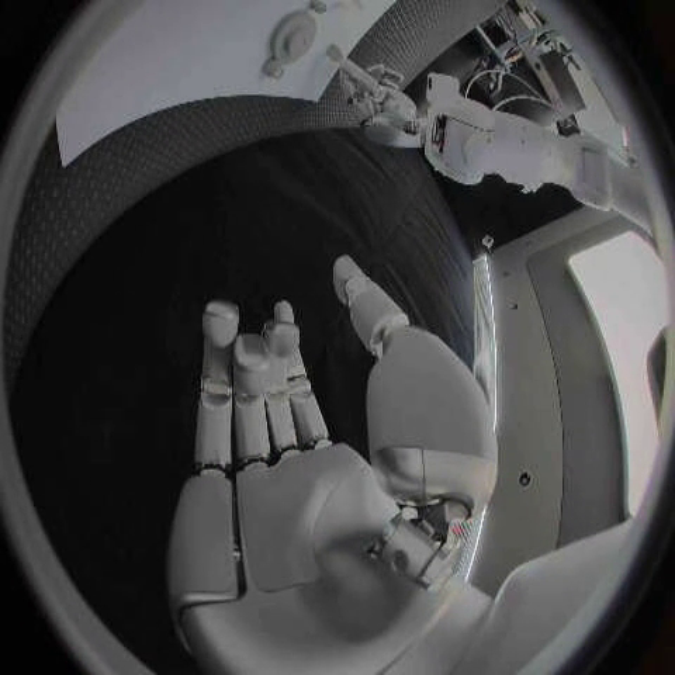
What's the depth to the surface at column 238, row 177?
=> roughly 19.7 in
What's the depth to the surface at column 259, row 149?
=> roughly 22.2 in
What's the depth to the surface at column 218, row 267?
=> roughly 16.9 in
